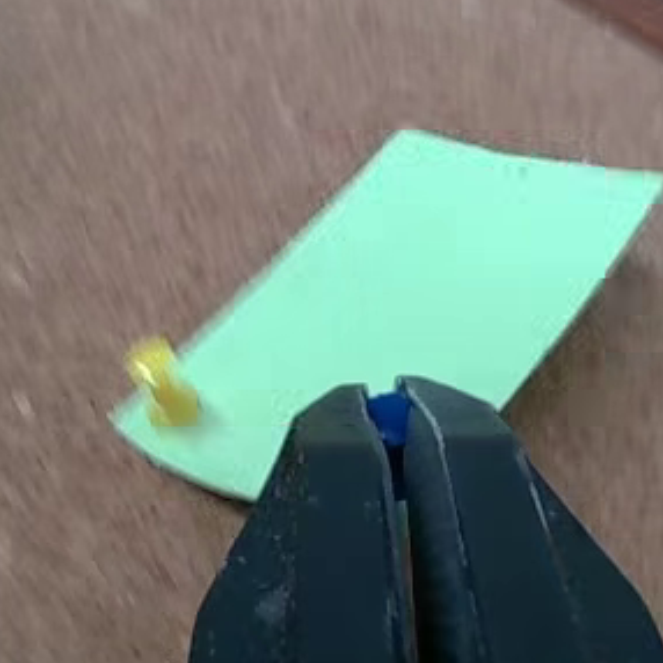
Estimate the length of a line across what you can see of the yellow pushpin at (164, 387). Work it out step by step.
True span ≈ 1.3 cm
Endpoints: (142, 340), (182, 424)
Apparent span = √((182 - 142)² + (424 - 340)²) = 93 px
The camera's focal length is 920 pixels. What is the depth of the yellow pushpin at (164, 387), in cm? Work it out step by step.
Depth = focal length · true span / apparent span = 920 · 1.3 / 93 = 12.9 cm
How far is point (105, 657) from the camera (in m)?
0.108
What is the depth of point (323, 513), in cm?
7.3
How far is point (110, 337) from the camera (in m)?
0.139
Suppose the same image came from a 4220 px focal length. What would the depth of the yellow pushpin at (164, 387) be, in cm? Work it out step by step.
Depth = focal length · true span / apparent span = 4220 · 1.3 / 93 = 59.0 cm
